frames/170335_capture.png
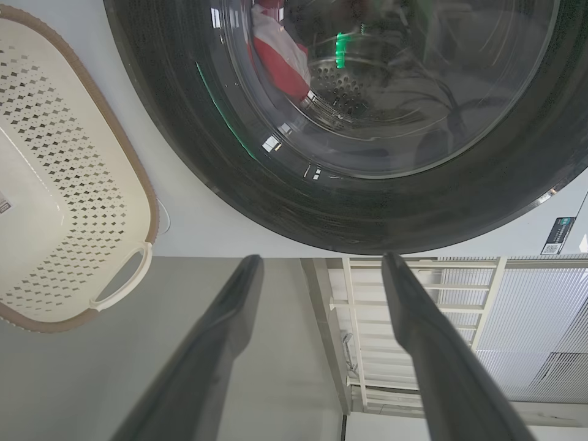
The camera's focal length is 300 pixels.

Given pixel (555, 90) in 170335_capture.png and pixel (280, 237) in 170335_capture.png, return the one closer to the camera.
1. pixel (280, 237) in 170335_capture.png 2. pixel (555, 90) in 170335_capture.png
2
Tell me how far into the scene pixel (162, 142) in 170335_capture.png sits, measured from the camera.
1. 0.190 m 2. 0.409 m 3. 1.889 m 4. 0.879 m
2
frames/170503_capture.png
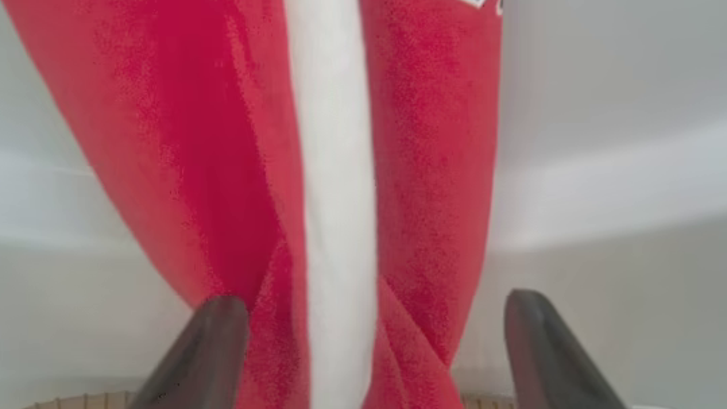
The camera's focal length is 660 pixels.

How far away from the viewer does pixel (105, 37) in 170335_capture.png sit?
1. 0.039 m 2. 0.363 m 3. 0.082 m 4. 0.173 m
2
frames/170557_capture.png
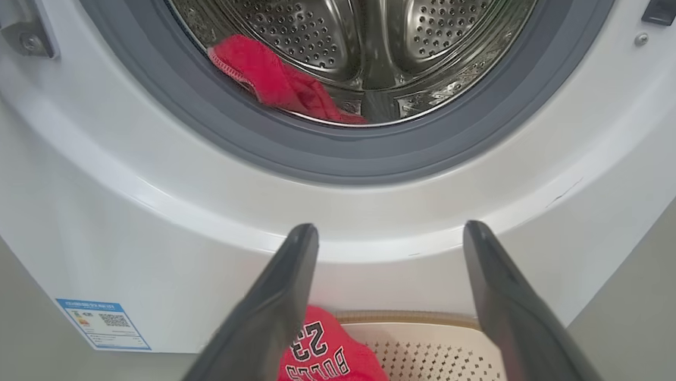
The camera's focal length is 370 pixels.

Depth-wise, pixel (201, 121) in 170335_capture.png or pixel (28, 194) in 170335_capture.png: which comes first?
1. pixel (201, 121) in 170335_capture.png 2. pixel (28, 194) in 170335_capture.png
1
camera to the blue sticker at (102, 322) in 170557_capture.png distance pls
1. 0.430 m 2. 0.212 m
1
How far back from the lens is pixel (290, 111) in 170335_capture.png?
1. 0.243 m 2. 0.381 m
2
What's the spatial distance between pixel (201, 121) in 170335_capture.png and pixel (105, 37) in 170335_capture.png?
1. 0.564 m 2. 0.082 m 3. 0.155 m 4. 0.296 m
3
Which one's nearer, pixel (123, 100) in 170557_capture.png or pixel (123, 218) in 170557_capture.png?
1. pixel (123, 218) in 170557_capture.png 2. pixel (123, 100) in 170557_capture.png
2
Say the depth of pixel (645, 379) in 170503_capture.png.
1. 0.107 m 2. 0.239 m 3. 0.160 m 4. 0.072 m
2
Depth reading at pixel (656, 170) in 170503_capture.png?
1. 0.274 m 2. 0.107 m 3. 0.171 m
3
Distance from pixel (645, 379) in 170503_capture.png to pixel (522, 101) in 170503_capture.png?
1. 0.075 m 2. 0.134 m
2
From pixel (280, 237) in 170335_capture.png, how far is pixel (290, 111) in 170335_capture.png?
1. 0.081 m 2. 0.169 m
2
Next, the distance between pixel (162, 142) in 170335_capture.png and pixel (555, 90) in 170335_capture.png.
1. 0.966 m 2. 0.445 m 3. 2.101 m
2
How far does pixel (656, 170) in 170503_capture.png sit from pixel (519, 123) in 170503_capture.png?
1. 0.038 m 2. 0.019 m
1
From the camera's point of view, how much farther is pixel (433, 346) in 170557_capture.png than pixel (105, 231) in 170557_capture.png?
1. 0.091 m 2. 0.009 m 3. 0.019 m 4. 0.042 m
1
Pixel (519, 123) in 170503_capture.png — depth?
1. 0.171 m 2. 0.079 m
1
